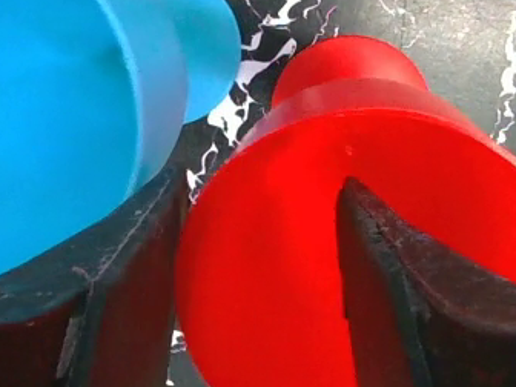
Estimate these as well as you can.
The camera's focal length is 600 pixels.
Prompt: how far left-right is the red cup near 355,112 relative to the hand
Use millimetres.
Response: Right: 19mm

